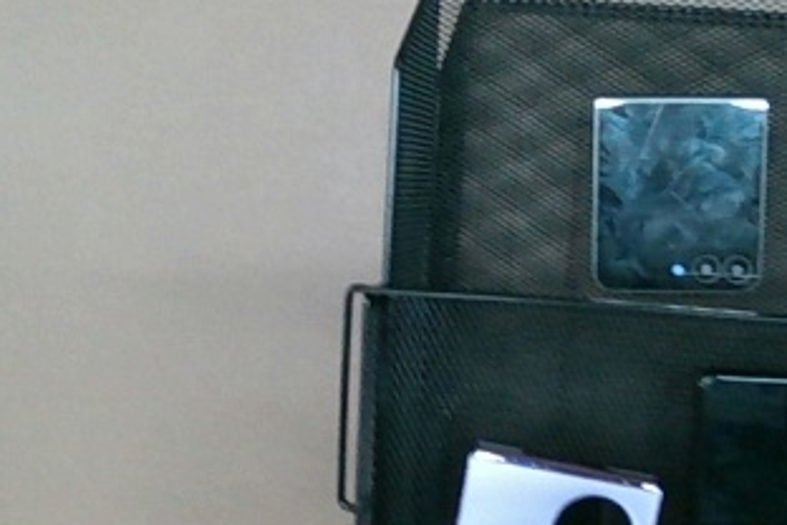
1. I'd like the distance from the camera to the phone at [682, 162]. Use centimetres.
41.5 cm
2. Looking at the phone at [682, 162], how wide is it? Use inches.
2.8 in
